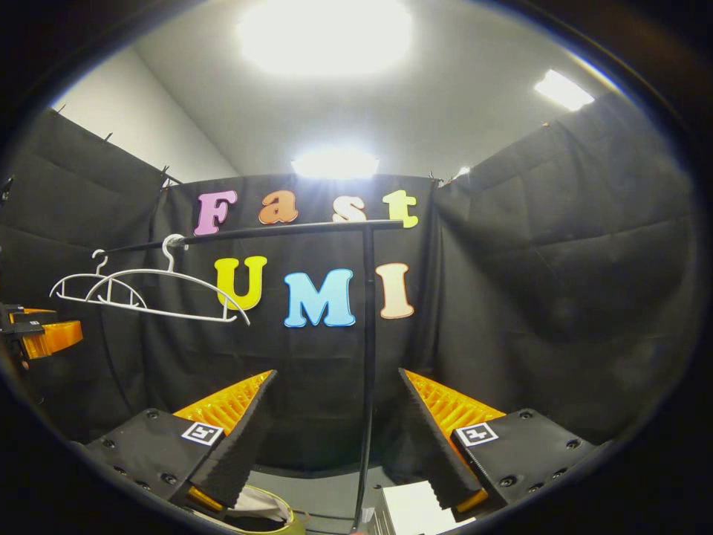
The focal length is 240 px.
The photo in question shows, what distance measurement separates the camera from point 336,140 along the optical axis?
100.66 inches

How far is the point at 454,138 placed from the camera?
234.9 centimetres

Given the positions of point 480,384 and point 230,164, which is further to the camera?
point 230,164

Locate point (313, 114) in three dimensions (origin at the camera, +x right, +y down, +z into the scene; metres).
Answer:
(-0.427, -1.904, 2.067)

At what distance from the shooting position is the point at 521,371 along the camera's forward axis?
1.941ft

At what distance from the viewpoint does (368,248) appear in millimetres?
368

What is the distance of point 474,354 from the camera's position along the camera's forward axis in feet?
2.678

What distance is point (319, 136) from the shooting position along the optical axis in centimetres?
246.4

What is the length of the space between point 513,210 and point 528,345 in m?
0.553

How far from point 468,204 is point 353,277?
0.695 metres

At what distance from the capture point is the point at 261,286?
3.620ft

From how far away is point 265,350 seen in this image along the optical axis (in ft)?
3.238

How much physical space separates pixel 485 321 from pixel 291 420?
1.003m

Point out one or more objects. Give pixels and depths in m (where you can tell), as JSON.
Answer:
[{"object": "hangers", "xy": [160, 290]}, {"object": "white box", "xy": [413, 509]}, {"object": "rail", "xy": [264, 232], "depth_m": 0.389}]

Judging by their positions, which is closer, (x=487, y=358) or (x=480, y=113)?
(x=487, y=358)

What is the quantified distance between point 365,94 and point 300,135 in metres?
1.015

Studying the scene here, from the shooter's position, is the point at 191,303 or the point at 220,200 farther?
the point at 220,200

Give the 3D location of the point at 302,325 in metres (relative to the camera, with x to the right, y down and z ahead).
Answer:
(-0.247, 0.302, 1.052)
